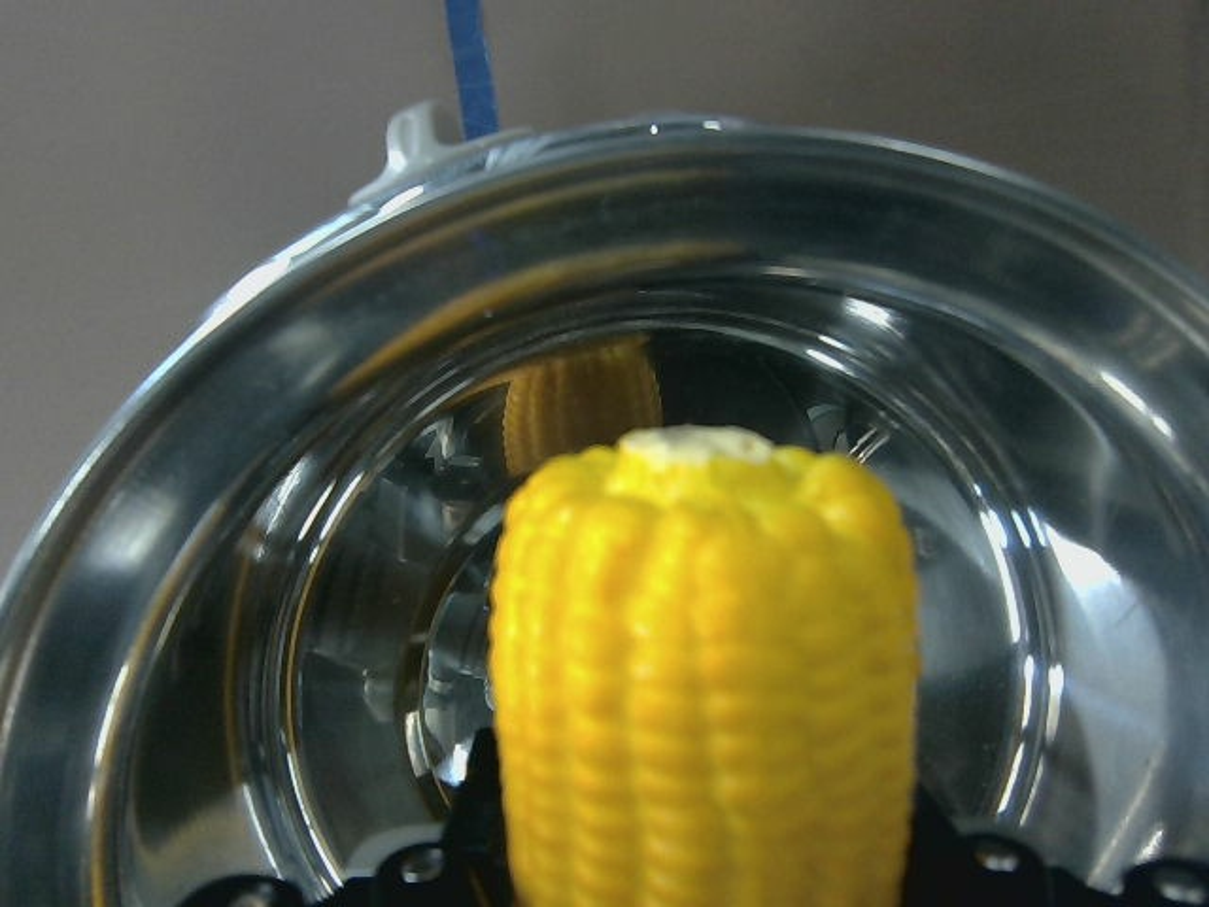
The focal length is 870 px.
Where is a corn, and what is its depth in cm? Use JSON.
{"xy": [707, 662], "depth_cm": 10.3}
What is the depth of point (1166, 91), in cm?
26.1
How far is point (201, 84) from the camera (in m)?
0.240
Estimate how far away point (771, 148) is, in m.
0.127
